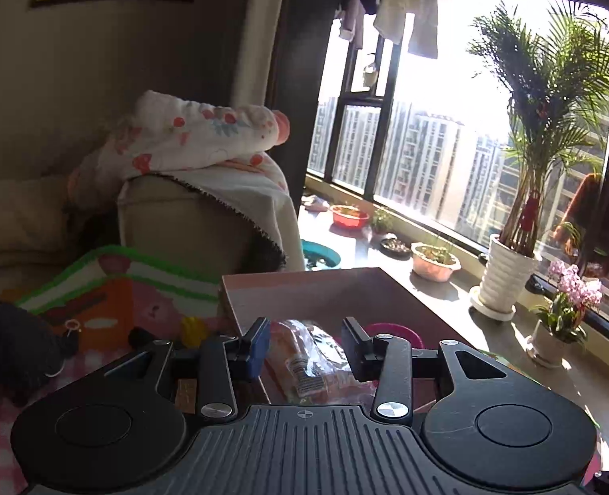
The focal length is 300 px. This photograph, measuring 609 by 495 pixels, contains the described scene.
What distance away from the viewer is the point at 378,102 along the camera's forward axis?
2.526 m

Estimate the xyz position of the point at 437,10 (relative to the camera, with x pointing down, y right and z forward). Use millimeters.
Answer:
(-1656, 927, 1437)

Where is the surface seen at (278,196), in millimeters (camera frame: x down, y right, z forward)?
(-70, -36, 410)

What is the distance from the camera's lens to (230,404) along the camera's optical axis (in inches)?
2.49

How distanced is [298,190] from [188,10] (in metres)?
0.890

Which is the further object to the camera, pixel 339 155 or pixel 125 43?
pixel 339 155

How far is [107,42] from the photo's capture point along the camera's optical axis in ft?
2.418

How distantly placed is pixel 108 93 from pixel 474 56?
2320 millimetres

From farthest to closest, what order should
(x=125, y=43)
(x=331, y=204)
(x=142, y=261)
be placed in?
(x=331, y=204) → (x=125, y=43) → (x=142, y=261)

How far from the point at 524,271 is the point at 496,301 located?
0.777 feet

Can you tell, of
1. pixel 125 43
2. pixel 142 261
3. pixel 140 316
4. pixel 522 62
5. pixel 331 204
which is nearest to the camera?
pixel 140 316

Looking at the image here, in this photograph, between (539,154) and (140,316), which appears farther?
(539,154)

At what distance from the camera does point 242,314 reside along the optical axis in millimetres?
310

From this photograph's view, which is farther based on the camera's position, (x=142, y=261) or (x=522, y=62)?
(x=522, y=62)

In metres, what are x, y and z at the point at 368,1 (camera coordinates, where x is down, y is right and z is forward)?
(-1.618, 0.424, 1.432)

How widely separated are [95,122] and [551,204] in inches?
92.67

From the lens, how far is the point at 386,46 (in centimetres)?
227.7

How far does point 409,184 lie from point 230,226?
95.04 inches

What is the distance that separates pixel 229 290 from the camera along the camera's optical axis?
0.960ft

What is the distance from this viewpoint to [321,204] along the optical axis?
2860mm

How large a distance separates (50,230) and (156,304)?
1.008 feet

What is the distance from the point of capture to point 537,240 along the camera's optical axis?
54.63 inches

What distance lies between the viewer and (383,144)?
261.5 cm
